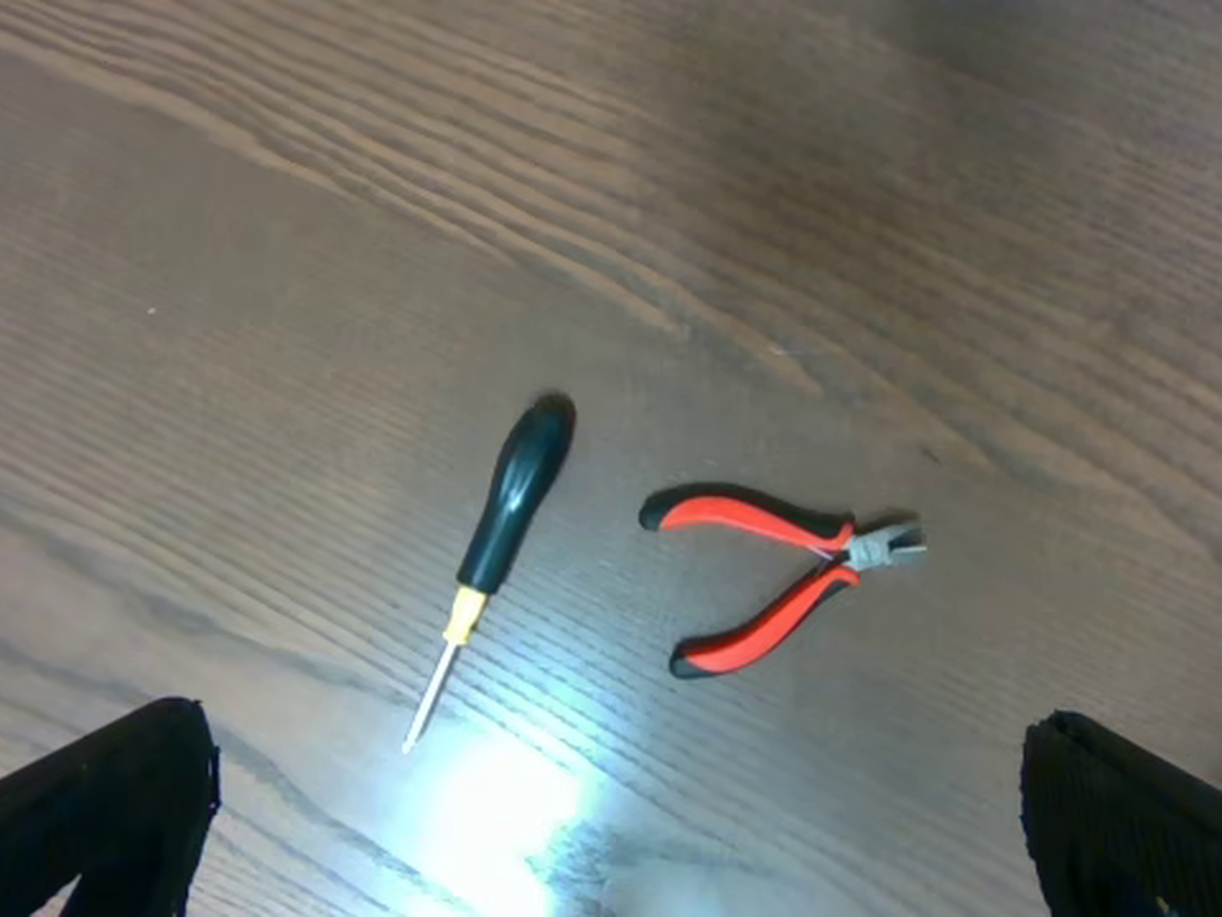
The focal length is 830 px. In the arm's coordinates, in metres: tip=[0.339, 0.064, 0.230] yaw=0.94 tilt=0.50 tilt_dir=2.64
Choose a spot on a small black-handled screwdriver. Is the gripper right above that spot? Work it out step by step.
Small black-handled screwdriver: pixel (540, 436)
Going straight down, the gripper lands at: (660, 565)
Gap right in the picture ≈ -0.047 m
Gap up in the picture ≈ 0.051 m
Picture right, in the arm's axes = (cos(yaw), sin(yaw)) = (cos(0.94), sin(0.94)) = (0.590, 0.808)
Picture up, in the arm's axes = (-sin(yaw), cos(yaw)) = (-0.808, 0.590)
Move = gap right × picture right + gap up × picture up = -0.047 × (0.590, 0.808) + 0.051 × (-0.808, 0.590) = (-0.069, -0.008) m
Goal = tip + move = (0.339, 0.064) + (-0.069, -0.008) = (0.270, 0.056) m
Distance to move = √((-0.069)² + (-0.008)²) = 0.069 m
Lined up (within 0.02 m)? 0.069 ≥ 0.02, so no
